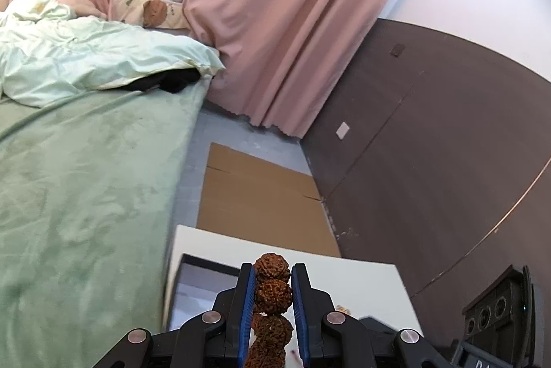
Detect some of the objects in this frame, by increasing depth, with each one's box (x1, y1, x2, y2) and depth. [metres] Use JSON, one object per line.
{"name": "black cloth", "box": [117, 68, 201, 94], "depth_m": 0.562}
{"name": "cardboard sheet", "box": [197, 143, 341, 257], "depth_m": 1.120}

